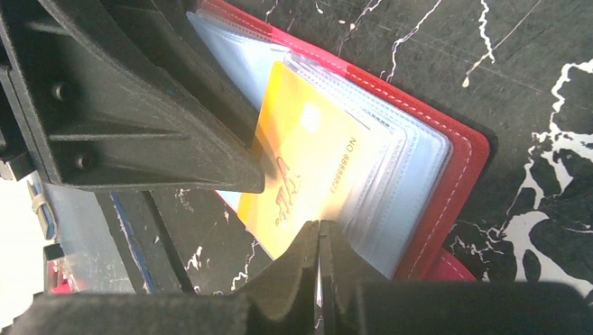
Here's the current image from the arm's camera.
Is the spot at pixel (50, 13) set back farther from the camera than the spot at pixel (523, 53)?

yes

Say whether the spot at pixel (71, 1) is located less than 0.2 m from the camera that shot this.

yes

Depth reading at the spot at pixel (149, 86)?

about 0.140 m

Who's closer to the camera, the spot at pixel (436, 1) or the spot at pixel (163, 164)?

the spot at pixel (436, 1)

Please tell me the depth of the spot at pixel (474, 144) as seen from the camera.

about 0.107 m

Judging from the image, how far is the spot at pixel (50, 13) from the spot at pixel (149, 86)?

about 0.034 m

How far apart, point to point, are the spot at pixel (436, 1) and the spot at pixel (523, 53)?

about 0.030 m

